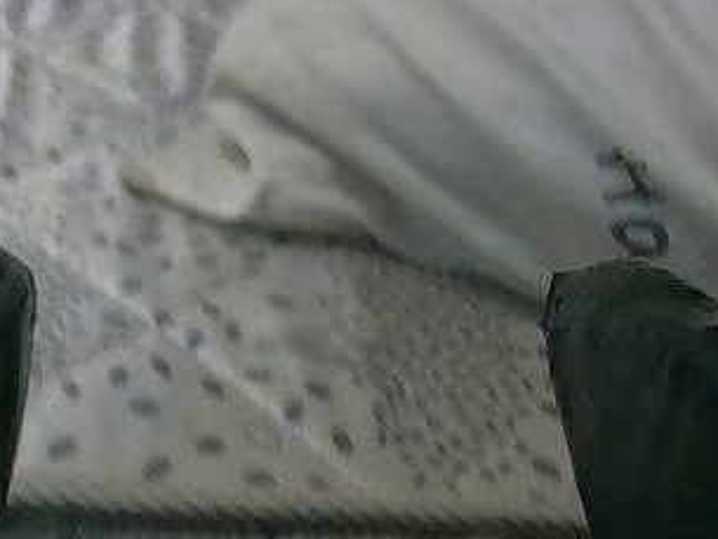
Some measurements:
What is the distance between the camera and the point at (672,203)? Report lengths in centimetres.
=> Roughly 28.6 cm.
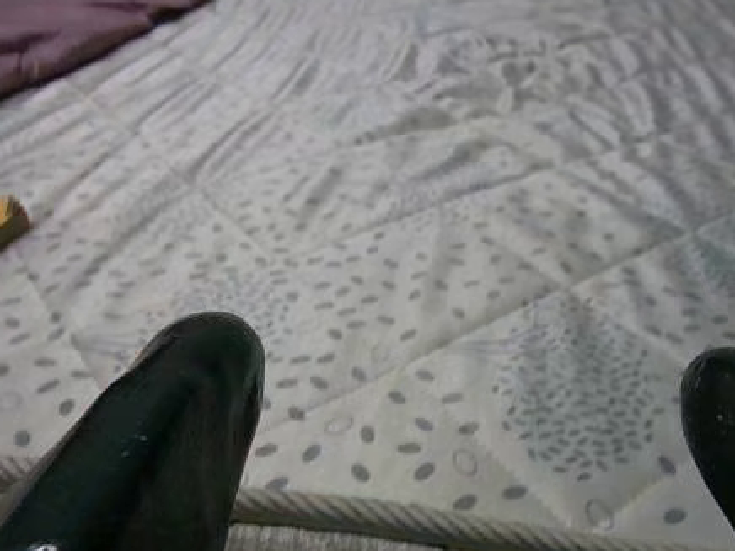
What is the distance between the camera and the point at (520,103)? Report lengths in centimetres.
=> Roughly 51.7 cm.
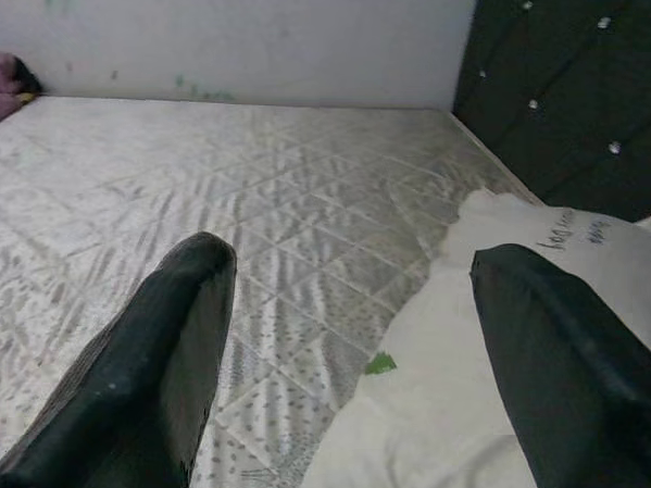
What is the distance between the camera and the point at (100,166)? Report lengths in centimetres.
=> Roughly 92.0 cm.
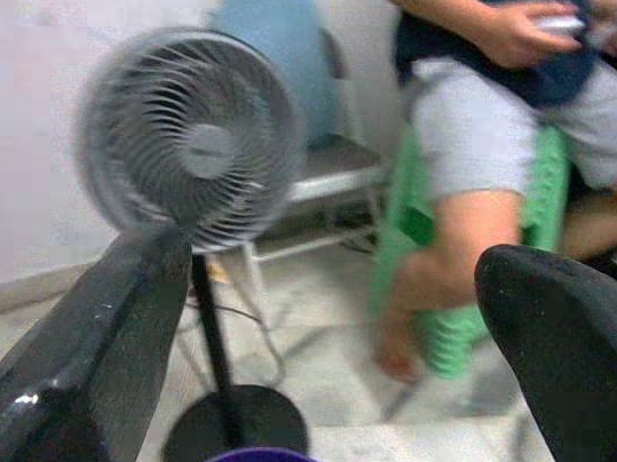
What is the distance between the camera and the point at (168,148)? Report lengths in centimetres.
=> Roughly 50.1 cm.
